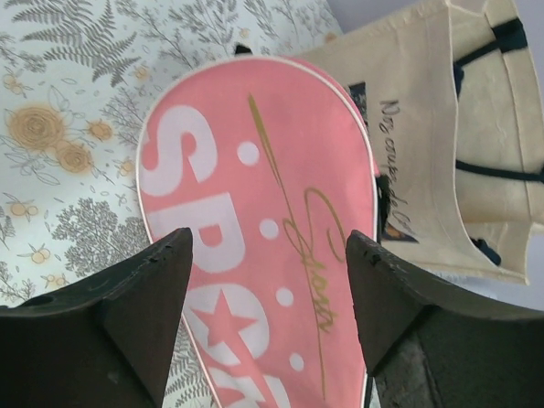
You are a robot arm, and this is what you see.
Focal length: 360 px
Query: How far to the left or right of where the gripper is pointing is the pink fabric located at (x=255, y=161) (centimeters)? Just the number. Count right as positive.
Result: -1.1
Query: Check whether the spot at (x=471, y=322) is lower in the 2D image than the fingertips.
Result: yes
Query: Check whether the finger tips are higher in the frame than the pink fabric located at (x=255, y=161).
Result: no
